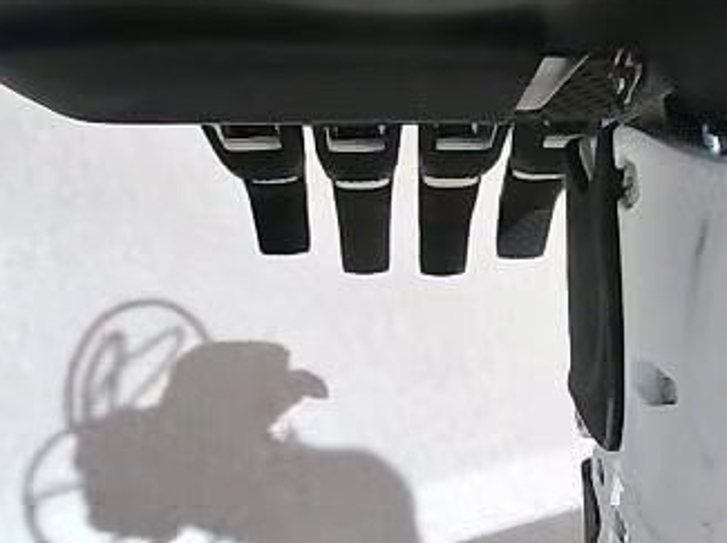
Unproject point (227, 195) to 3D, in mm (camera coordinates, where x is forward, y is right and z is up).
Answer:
(584, -107, 59)

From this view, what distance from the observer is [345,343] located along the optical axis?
0.565 meters

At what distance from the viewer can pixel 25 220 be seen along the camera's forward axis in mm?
541

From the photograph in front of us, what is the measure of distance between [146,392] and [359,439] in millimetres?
157

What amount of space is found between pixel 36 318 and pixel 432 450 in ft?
0.991

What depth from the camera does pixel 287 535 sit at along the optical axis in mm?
507

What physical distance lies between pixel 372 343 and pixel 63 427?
0.227m

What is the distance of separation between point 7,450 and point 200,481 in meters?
0.125

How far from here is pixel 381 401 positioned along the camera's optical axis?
556 mm

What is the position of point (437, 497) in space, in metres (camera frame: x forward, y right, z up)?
(0.541, 0.056, -0.174)

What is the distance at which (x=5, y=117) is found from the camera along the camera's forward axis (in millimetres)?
564

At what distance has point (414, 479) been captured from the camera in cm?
54.1

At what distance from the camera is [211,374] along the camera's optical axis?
0.533 meters

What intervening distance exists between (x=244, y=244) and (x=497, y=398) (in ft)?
0.780

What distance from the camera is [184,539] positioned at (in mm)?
492

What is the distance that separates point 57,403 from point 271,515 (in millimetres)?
166

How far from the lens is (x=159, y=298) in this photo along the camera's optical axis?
544mm

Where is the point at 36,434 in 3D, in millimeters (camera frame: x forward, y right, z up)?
(494, -218, -111)
